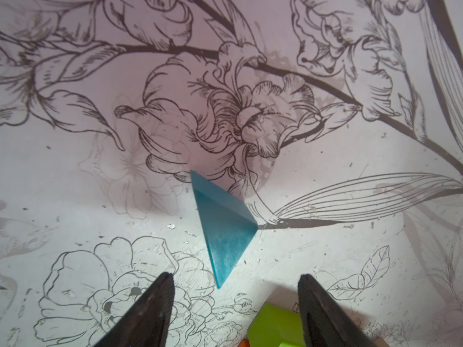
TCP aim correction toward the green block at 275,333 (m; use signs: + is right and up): +0.026, -0.067
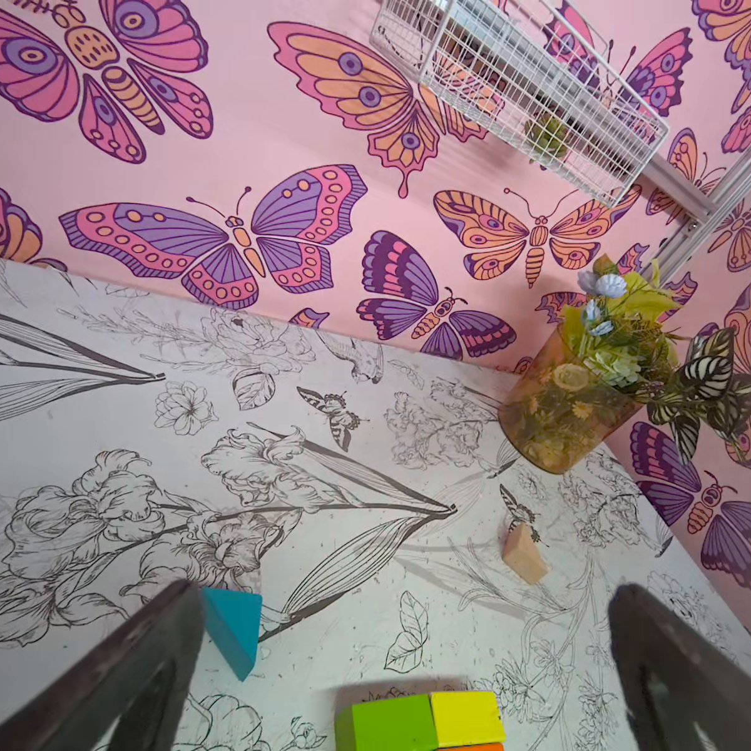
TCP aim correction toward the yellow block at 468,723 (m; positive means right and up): +0.043, -0.264
